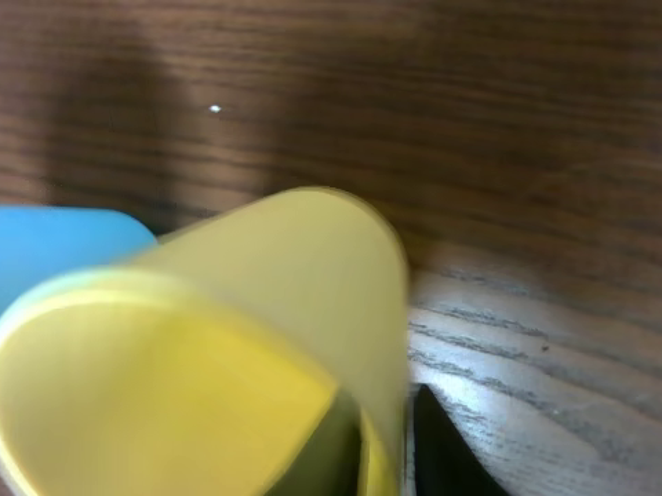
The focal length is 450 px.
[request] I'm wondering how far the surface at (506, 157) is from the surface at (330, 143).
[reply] around 5.8 cm
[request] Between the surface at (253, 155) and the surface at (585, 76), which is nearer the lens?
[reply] the surface at (585, 76)
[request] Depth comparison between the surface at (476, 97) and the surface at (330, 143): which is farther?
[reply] the surface at (330, 143)
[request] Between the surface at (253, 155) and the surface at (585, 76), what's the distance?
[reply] around 11.1 cm
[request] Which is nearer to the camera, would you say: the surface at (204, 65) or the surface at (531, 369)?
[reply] the surface at (531, 369)
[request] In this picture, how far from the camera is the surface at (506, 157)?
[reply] around 13.2 cm
